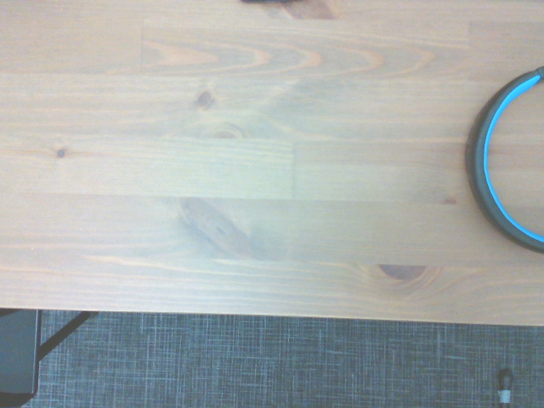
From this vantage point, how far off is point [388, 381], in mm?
1150 mm, roughly.
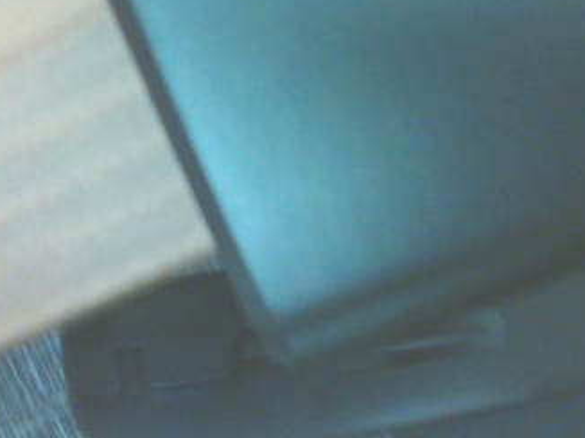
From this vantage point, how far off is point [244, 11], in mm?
78 mm, roughly.
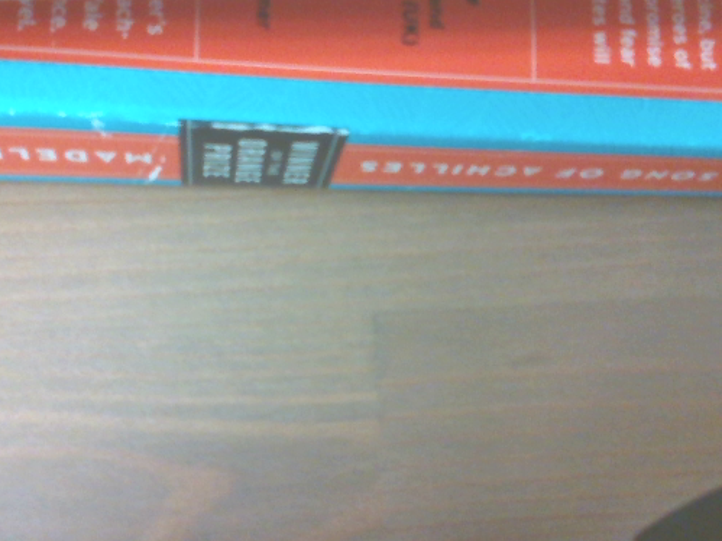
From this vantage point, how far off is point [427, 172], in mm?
138 mm, roughly.
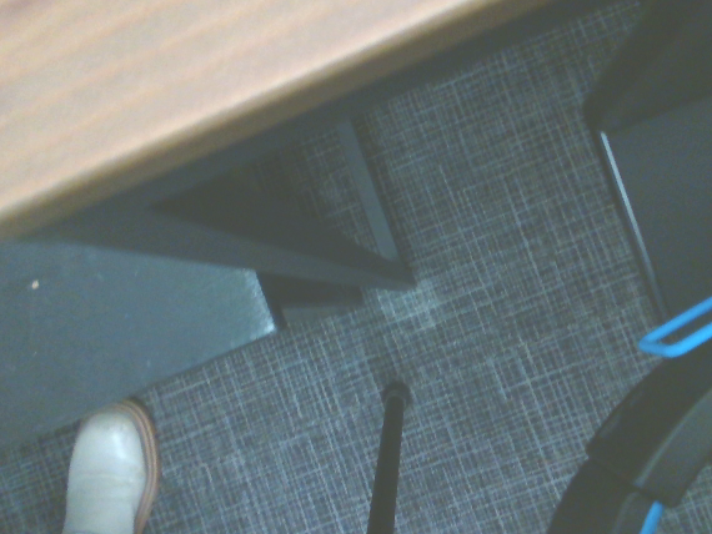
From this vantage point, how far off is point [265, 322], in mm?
390 mm, roughly.
